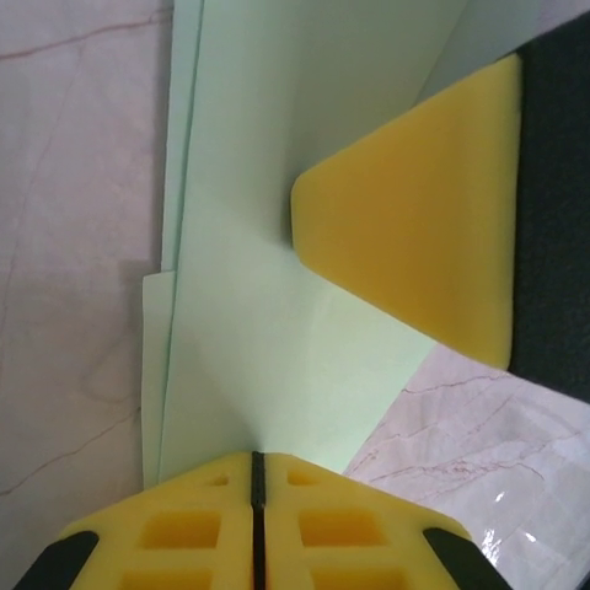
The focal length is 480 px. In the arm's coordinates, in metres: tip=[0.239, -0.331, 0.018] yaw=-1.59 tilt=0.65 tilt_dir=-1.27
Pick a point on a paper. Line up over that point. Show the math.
Paper: pixel (157, 285)
Spot straight below the gripper: (250, 472)
Offset right in the picture ≈ -0.017 m
Offset up in the picture ≈ 0.041 m
Picture right, in the arm's axes = (cos(yaw), sin(yaw)) = (cos(-1.59), sin(-1.59)) = (-0.019, -1.000)
Picture up, in the arm's axes = (-sin(yaw), cos(yaw)) = (1.000, -0.019)
Move = offset right * picture right + offset up * picture up = -0.017 * (-0.019, -1.000) + 0.041 * (1.000, -0.019) = (0.041, 0.016) m
New position = tip + move = (0.239, -0.331) + (0.041, 0.016) = (0.280, -0.315) m
Length of the move = sqrt(0.041^2 + 0.016^2) = 0.044 m
Lined up before moving (within 0.02 m)? 0.044 >= 0.02, so no
